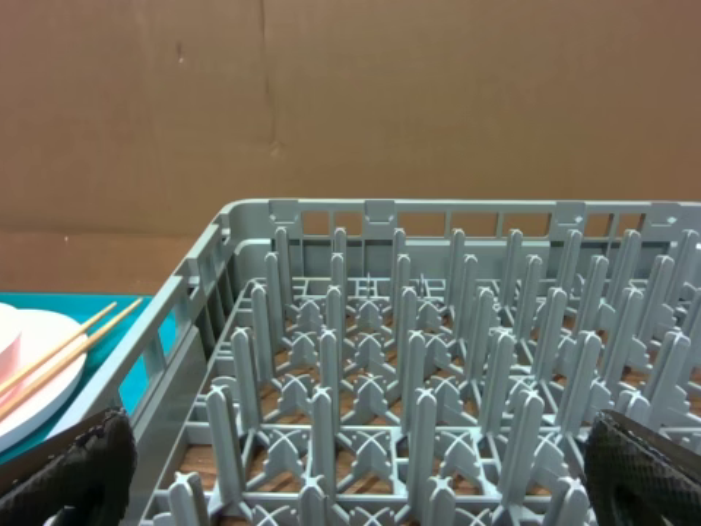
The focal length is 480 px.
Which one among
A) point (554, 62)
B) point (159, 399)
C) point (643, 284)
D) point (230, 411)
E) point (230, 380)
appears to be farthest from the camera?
point (554, 62)

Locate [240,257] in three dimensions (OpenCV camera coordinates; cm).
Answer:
(-10.8, -0.5, 46.6)

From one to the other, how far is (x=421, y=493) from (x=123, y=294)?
38.7 cm

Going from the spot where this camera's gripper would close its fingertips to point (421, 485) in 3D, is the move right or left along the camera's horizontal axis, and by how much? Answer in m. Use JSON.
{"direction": "right", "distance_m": 0.037}

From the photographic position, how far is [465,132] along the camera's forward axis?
563mm

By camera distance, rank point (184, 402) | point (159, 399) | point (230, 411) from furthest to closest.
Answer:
point (184, 402) → point (159, 399) → point (230, 411)

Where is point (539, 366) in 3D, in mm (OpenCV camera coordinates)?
(141, 77, 350)

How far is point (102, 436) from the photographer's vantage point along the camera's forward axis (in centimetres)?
8.5

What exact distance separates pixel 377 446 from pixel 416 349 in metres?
0.064

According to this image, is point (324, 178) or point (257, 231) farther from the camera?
point (324, 178)

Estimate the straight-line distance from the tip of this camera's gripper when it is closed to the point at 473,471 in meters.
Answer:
0.216

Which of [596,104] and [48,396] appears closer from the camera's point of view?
[48,396]

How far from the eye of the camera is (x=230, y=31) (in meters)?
0.533

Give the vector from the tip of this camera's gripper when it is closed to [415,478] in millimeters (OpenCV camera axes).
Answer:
(34, 82, 160)

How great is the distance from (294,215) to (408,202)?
113 mm

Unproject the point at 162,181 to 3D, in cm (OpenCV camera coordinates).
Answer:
(-24.4, -10.6, 61.9)

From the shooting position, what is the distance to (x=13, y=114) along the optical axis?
59.6 cm

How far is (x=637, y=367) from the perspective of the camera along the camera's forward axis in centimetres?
37.9

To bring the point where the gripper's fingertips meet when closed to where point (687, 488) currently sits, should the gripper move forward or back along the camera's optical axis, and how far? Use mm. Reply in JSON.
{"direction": "back", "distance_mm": 29}

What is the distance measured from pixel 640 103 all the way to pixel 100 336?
0.608 m

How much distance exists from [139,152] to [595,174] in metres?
0.570

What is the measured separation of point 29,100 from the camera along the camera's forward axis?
0.586 metres

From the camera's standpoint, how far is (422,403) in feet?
0.778

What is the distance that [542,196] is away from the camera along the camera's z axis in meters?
0.590

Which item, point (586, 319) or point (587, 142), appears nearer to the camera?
point (586, 319)

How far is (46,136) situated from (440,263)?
1.712ft

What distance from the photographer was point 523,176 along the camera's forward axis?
1.905ft
